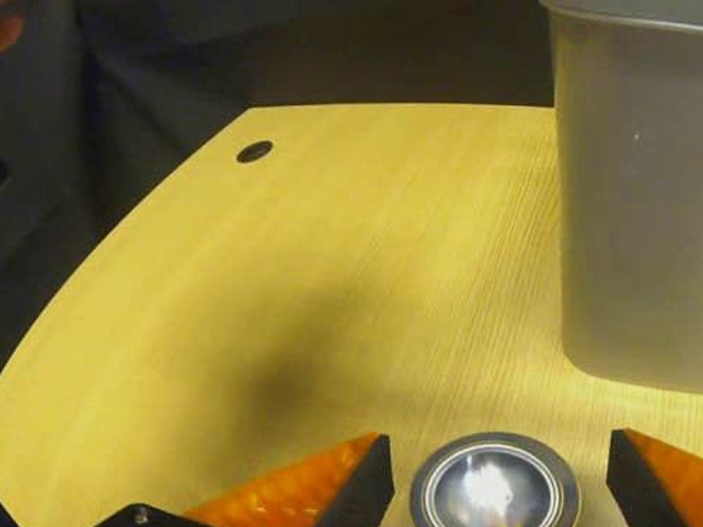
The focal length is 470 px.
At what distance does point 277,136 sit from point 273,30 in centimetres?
18.6

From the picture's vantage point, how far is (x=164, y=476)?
302 mm

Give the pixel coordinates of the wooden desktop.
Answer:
[265, 294]

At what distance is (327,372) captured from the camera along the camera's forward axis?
0.330 metres

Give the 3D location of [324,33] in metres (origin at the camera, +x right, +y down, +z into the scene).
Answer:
(-0.062, -0.361, 0.574)

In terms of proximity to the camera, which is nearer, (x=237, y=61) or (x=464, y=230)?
(x=464, y=230)

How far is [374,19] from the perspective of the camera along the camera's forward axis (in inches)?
20.68

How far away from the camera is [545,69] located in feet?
1.567

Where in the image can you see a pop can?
(496, 496)

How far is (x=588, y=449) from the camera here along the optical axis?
0.231 meters

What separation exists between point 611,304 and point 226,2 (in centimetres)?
69.2

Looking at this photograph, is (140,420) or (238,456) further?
(140,420)

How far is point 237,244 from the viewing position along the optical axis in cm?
47.1

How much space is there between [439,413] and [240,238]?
29.5cm

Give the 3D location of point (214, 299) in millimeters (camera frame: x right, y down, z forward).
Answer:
(-132, 38, 419)

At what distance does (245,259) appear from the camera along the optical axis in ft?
1.466

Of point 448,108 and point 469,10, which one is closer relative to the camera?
point 469,10

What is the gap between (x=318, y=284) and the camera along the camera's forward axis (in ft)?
1.303

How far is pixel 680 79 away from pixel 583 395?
0.232 metres
